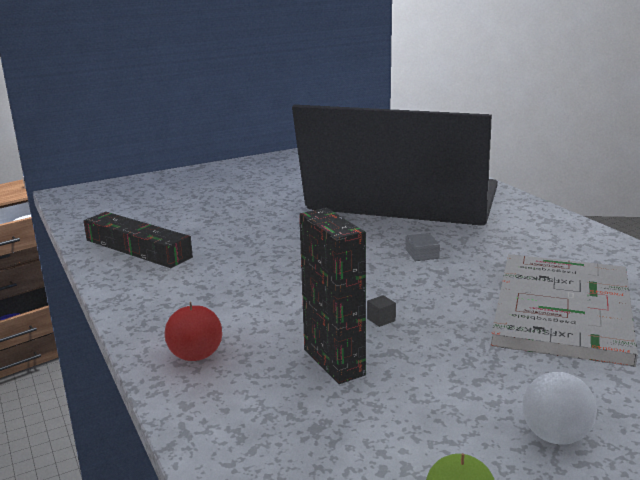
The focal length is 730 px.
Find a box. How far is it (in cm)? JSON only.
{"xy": [139, 239], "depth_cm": 113.3}
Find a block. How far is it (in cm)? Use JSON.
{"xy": [422, 247], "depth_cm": 110.9}
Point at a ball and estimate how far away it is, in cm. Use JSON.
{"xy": [559, 408], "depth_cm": 68.5}
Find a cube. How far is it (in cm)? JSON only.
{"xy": [381, 310], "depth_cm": 93.0}
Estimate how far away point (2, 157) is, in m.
3.99
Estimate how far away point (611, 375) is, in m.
0.83
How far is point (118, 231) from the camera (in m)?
1.16
